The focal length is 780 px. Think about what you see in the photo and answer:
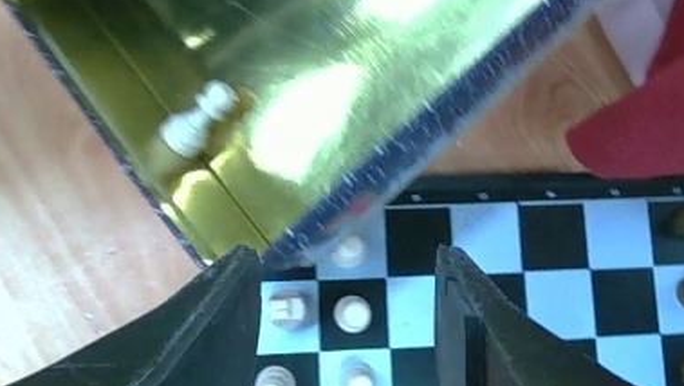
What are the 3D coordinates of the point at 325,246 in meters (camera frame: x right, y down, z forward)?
(-0.005, 0.016, 0.243)

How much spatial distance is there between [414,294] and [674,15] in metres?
0.164

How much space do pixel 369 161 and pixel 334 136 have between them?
46 mm

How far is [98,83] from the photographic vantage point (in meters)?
0.262

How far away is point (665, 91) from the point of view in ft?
0.807

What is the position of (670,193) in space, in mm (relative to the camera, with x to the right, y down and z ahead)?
(160, 0, 370)

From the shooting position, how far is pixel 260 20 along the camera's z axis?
27.7cm

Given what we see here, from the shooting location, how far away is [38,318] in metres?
0.360

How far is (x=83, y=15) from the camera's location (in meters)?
0.284

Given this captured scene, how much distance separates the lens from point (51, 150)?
0.370 meters

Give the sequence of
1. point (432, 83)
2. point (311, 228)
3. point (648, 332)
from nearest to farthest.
1. point (311, 228)
2. point (432, 83)
3. point (648, 332)

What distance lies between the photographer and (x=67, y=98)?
1.232 ft

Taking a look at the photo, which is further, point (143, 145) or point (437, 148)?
point (143, 145)

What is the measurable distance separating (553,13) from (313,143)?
94mm

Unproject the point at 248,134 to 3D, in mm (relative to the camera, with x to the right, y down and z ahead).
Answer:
(-33, -21, 275)

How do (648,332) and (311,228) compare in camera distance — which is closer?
(311,228)

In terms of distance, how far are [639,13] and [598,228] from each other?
10.3 cm

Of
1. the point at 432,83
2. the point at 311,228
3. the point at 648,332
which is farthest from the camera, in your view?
the point at 648,332

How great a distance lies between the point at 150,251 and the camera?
0.367 meters

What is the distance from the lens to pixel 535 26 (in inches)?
8.34

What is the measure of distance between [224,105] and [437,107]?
8.4 centimetres

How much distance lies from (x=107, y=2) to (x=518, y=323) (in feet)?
0.788
